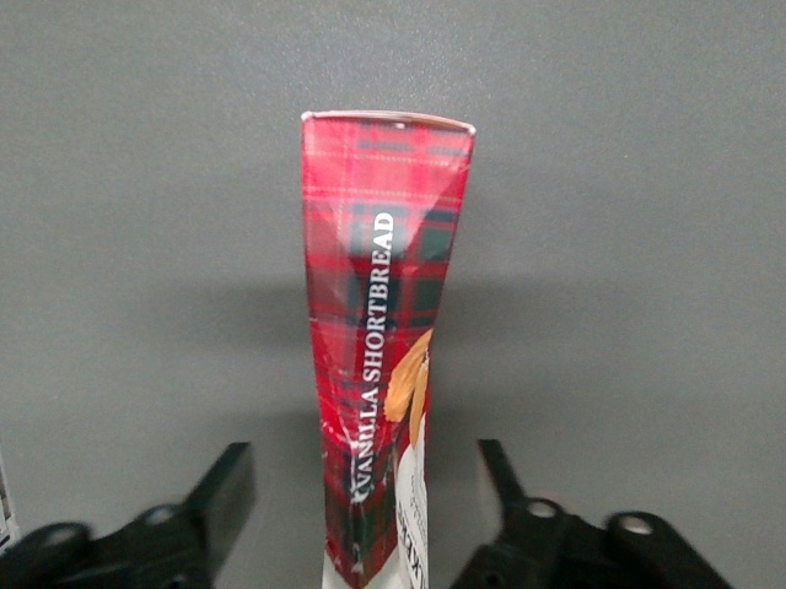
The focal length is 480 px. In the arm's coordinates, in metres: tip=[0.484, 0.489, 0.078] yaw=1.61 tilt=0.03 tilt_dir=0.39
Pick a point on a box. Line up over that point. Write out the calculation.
Box: at (383, 333)
Going straight down, the gripper lands at: (361, 453)
Offset right in the picture ~ 0.009 m
Offset up in the picture ~ 0.054 m
Picture right, in the arm's axes = (cos(yaw), sin(yaw)) = (cos(1.61), sin(1.61)) = (-0.039, 0.999)
Picture up, in the arm's axes = (-sin(yaw), cos(yaw)) = (-0.999, -0.039)
Move = offset right * picture right + offset up * picture up = 0.009 * (-0.039, 0.999) + 0.054 * (-0.999, -0.039) = (-0.054, 0.007) m
New position = tip + move = (0.484, 0.489) + (-0.054, 0.007) = (0.430, 0.496) m
Distance to move = sqrt((-0.054)**2 + 0.007**2) = 0.054 m
Lined up already (within 0.02 m)? 0.054 >= 0.02, so no
